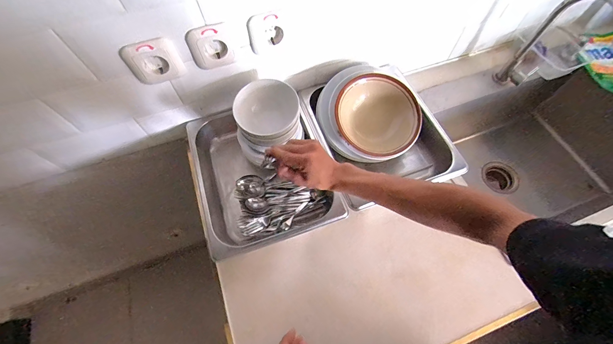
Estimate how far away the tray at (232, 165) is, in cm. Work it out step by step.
Endpoints: (206, 240), (342, 197)
True span ≈ 30.9 cm
Apparent span = √((342 - 206)² + (240 - 197)²) = 143 px
Focal length ≈ 270 px
Distance = focal length · true span / apparent span = 270 · 30.9 / 143 = 58.3 cm
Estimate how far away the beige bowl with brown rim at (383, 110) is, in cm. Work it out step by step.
Endpoints: (335, 114), (421, 114)
True span ≈ 18.1 cm
Apparent span = 421 - 335 = 86 px
Distance = focal length · true span / apparent span = 270 · 18.1 / 86 = 56.8 cm
